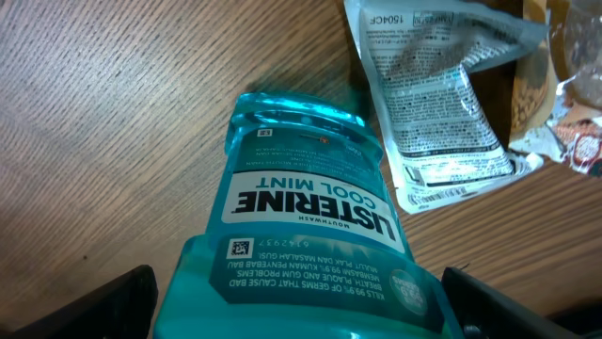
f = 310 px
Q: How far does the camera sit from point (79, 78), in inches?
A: Estimated at 6.2 in.
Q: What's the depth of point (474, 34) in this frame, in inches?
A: 4.8 in or so.
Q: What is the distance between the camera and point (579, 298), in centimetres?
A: Its depth is about 28.0 cm.
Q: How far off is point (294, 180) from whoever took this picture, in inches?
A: The depth is 3.6 in.
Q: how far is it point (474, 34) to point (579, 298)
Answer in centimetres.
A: Close to 30.2 cm.
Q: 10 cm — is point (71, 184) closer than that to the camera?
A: No
